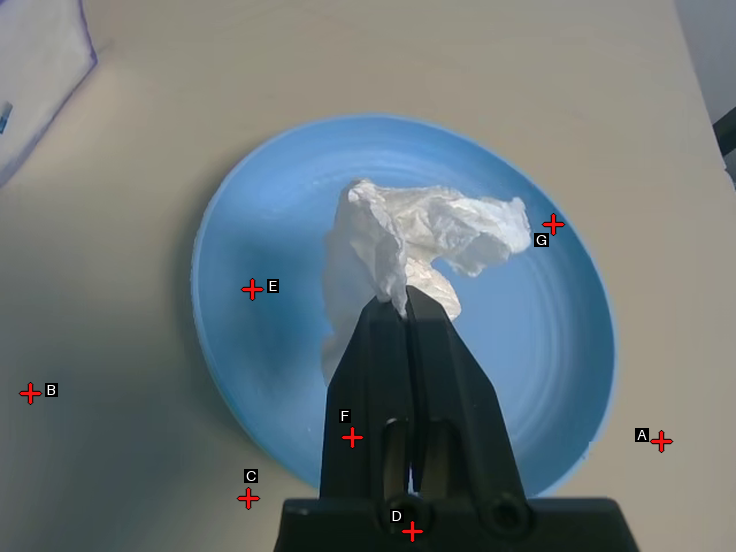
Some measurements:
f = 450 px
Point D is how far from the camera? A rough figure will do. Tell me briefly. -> Somewhere near 6 centimetres.
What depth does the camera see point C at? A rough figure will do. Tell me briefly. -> Depth: 17 centimetres.
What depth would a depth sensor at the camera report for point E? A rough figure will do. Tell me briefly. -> That's 20 centimetres.
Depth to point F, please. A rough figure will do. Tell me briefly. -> 8 centimetres, roughly.
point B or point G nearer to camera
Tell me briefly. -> Point B is the nearer one.
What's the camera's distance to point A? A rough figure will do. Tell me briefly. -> Maybe 23 centimetres.
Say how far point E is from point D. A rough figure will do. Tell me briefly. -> Somewhere around 15 centimetres.
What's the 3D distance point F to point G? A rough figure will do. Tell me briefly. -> My estimate is 21 centimetres.
